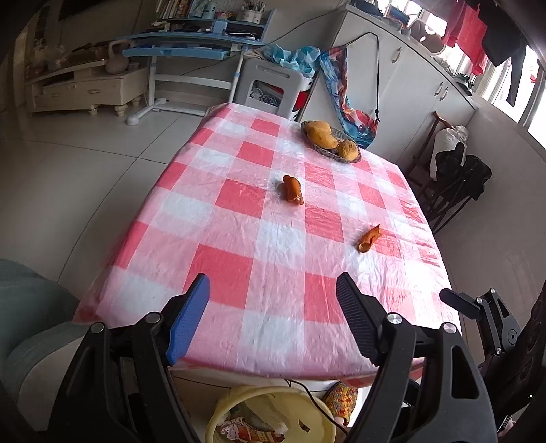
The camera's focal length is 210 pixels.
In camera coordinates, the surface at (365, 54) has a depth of 821 millimeters.
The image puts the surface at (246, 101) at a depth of 1123 millimeters.
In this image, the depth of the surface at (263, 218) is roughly 250 millimeters.
